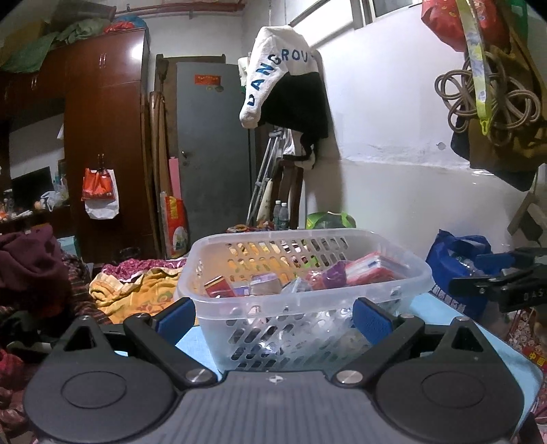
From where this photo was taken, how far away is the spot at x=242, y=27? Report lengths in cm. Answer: 207.6 cm
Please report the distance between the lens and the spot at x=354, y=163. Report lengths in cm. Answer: 111.2 cm
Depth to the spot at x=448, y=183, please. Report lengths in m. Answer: 0.667 m
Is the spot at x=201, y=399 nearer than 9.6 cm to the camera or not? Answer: Yes
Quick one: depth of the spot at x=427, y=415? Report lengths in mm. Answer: 39 mm
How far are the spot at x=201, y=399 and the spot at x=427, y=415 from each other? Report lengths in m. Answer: 0.052 m
